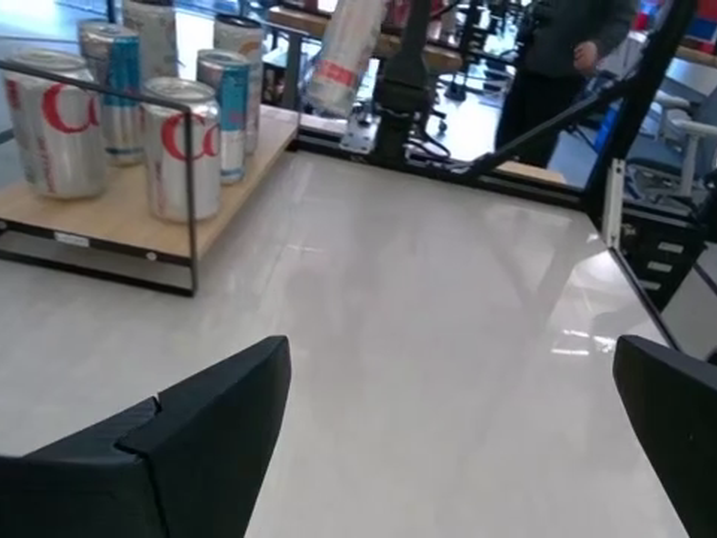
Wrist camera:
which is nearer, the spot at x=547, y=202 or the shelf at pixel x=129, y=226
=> That's the shelf at pixel x=129, y=226.
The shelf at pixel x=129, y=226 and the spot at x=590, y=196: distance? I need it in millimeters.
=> Just about 771 millimeters.
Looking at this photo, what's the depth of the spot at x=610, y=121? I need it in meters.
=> The camera is 0.794 meters from the spot at x=610, y=121.
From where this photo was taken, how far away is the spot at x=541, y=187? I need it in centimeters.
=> The spot at x=541, y=187 sits about 89.2 centimeters away.
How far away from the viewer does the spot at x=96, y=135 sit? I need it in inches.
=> It's roughly 18.6 inches from the lens.
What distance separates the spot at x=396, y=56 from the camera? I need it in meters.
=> It's 0.761 meters away.
